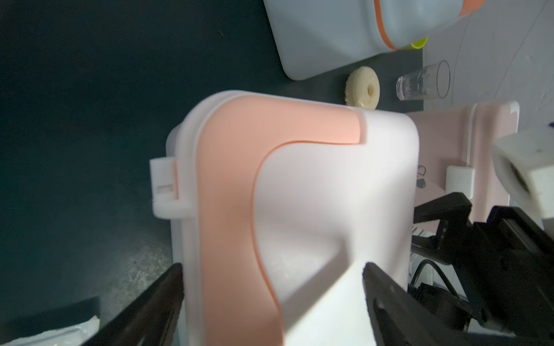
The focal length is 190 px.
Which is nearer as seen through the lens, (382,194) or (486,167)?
(382,194)

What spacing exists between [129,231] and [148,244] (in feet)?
0.068

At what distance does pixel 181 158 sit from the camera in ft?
0.217

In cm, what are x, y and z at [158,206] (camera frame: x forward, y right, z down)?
(6.7, -4.0, 1.2)

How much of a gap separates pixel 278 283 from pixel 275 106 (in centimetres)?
6.8

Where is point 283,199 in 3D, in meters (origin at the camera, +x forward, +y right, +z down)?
(0.080, 0.004, 0.012)

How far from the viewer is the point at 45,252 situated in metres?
0.147

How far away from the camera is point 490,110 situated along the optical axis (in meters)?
0.270

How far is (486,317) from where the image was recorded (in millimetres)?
154

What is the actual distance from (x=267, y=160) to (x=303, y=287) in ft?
0.186

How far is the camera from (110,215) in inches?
6.53

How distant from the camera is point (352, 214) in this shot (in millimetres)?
103

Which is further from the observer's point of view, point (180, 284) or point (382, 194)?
point (382, 194)

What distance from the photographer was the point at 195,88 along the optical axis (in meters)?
0.192

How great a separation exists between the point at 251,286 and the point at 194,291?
20mm

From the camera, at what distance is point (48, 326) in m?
0.152

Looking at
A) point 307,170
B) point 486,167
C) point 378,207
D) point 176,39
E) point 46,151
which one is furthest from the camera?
point 486,167

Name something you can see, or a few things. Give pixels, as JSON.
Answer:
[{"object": "side latch", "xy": [164, 185]}]
